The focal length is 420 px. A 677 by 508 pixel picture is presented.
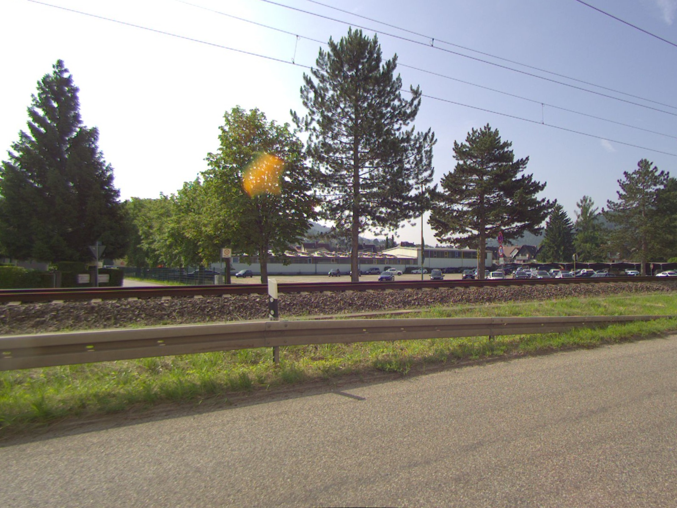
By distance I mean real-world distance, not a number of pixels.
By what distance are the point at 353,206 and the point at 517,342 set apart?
60.8 ft

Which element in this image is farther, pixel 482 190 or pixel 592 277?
pixel 482 190

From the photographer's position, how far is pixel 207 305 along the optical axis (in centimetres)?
882

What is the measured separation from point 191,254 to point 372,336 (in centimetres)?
3769

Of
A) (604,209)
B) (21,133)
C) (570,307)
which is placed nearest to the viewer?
(570,307)

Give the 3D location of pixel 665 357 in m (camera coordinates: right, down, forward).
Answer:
(5.42, 1.64, 6.59)

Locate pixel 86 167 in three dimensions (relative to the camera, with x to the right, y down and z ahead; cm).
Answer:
(-1621, -537, 2792)

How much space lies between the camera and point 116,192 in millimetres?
27862

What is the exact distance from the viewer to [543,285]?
13.8 metres

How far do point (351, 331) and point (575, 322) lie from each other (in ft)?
17.5

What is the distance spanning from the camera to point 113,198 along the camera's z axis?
28.0 metres

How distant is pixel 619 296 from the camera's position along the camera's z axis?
1318 centimetres

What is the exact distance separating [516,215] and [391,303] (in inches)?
966

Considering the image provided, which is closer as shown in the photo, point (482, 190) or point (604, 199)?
point (482, 190)

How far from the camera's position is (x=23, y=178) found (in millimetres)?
24688

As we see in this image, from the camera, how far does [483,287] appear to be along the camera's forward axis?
12.6 m

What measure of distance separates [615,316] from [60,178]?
2793cm

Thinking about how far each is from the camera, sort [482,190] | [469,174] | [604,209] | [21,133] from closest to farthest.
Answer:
[21,133], [482,190], [469,174], [604,209]

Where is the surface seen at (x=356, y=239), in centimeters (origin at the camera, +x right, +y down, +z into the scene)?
(124, -95, 2862)

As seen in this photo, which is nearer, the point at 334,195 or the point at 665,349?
the point at 665,349

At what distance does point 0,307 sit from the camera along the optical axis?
315 inches

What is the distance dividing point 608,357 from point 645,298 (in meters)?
8.48

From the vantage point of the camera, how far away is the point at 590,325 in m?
8.45
